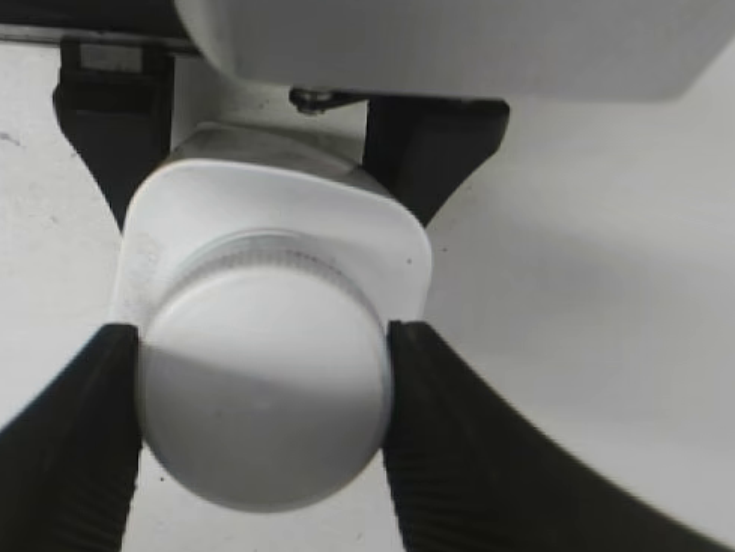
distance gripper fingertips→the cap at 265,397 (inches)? Approximately 0.6 in.
